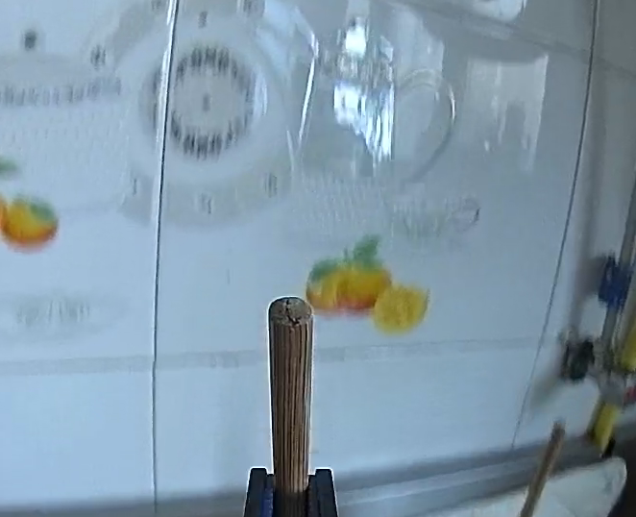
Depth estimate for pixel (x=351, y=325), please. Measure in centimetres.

41.7 cm.

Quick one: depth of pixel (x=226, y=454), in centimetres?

Somewhere near 40.6 cm.

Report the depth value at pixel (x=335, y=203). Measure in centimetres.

Around 38.8 cm.

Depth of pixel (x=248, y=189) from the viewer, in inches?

Somewhere near 14.3 in.

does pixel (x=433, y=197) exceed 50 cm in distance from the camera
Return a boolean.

false

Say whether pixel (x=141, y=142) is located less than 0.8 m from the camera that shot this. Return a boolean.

true

